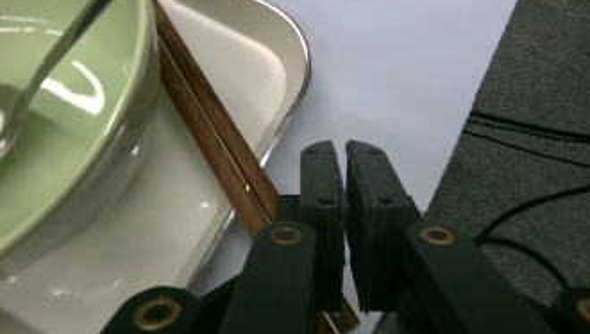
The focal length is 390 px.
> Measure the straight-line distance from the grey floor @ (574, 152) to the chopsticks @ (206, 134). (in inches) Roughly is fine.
roughly 37 in
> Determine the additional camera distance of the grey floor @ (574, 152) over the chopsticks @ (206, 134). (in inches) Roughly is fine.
roughly 27 in
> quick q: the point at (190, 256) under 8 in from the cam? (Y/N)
Y
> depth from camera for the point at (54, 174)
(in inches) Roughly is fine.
roughly 5 in
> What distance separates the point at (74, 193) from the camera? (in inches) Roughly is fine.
roughly 3 in
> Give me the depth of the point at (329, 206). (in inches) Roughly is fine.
roughly 3 in
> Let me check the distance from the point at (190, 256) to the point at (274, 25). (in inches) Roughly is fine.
roughly 4 in
